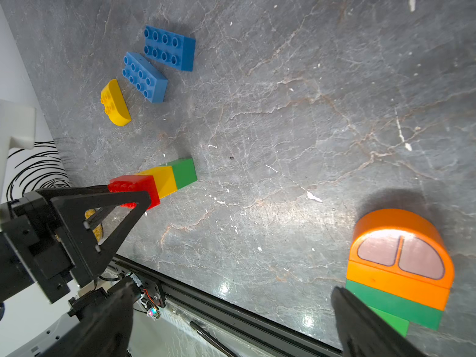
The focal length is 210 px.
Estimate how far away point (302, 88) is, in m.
0.188
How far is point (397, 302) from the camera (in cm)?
16.7
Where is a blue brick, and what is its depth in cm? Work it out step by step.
Position in the image: (140, 73)
Edges: (124, 57), (163, 95)
Size in pixels = sqrt((163 - 124)^2 + (95 - 57)^2) = 54 px
Real size: about 7.0 cm
Depth = focal length * real size / size in pixels = 210 * 7.0 / 54 = 27.2 cm
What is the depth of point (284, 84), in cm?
19.5
